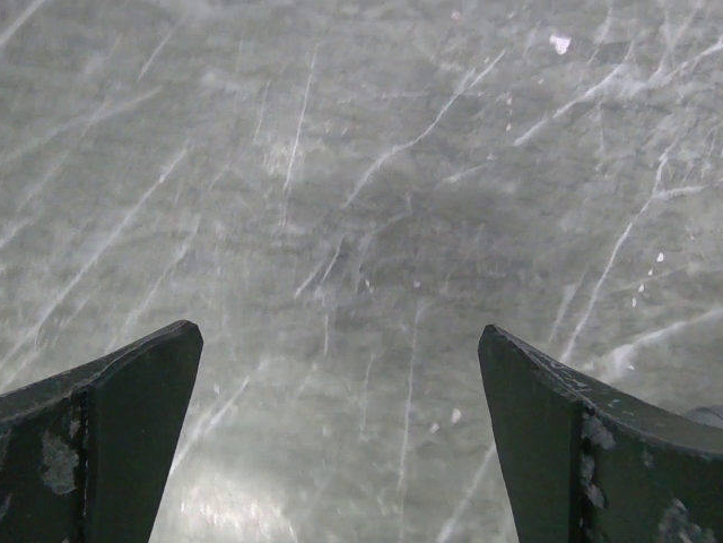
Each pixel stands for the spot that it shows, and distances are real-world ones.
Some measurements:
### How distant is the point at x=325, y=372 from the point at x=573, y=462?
about 183 mm

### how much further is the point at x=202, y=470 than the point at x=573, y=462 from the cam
about 165 mm

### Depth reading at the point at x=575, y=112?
about 281 mm

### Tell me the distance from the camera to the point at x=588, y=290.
about 267 mm

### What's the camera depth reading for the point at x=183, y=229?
about 266 mm

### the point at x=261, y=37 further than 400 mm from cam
no

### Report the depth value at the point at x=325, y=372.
about 257 mm

